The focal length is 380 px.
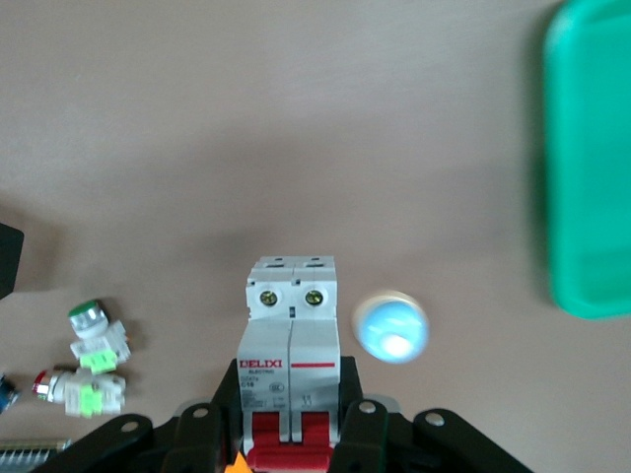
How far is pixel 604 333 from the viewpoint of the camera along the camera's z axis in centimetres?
37.4

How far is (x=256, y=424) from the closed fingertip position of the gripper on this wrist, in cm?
3.1

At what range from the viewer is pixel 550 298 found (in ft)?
1.182

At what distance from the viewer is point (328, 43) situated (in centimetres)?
28.9

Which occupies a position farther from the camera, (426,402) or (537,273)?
(426,402)

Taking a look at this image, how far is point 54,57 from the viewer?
0.294m

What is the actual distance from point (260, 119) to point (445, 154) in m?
0.154

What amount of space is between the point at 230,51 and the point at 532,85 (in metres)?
0.238

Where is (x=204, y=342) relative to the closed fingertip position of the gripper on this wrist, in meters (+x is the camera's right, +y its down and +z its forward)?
(-0.102, 0.045, 0.216)

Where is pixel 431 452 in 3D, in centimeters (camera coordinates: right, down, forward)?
(3.0, 5.7, 10.1)

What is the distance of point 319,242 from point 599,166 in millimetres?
245

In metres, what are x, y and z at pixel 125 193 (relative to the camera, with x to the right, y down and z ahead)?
(-0.167, -0.039, 0.330)

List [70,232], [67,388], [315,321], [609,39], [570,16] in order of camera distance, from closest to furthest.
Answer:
[315,321], [570,16], [609,39], [70,232], [67,388]

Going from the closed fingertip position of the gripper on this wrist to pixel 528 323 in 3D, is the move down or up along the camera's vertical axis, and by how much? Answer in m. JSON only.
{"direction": "down", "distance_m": 0.024}

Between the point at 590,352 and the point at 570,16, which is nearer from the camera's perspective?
the point at 570,16

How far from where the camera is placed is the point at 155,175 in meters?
0.325

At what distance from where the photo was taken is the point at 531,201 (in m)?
0.329

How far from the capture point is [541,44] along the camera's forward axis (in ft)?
0.944

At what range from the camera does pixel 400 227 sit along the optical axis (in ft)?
1.110

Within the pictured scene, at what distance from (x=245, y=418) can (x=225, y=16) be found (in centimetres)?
27.7

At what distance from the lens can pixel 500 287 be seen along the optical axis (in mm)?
357

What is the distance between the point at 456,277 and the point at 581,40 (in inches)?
8.26

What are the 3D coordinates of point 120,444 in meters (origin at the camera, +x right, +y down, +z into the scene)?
(-0.052, 0.054, 0.099)

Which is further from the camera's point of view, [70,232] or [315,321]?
[70,232]

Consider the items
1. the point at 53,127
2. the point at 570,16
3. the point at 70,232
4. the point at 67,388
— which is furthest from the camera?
the point at 67,388

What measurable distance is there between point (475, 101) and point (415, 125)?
0.050 metres

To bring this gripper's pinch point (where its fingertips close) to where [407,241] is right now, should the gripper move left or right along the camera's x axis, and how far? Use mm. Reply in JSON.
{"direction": "right", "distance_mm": 92}
